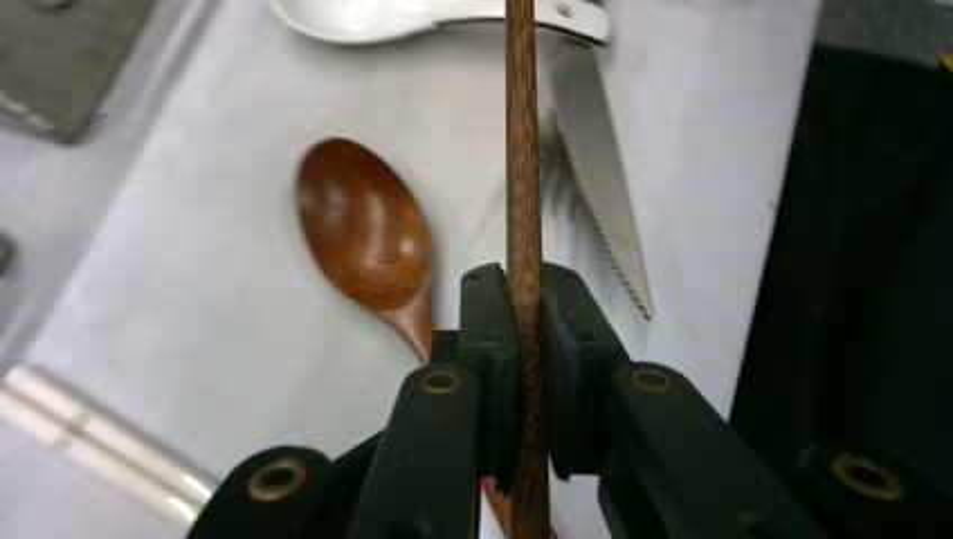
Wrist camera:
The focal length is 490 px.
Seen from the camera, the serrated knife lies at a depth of 0.179 metres.
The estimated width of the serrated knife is 0.017 metres.
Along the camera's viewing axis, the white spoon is 0.189 metres out.
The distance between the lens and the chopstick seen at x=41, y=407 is 0.166 metres.
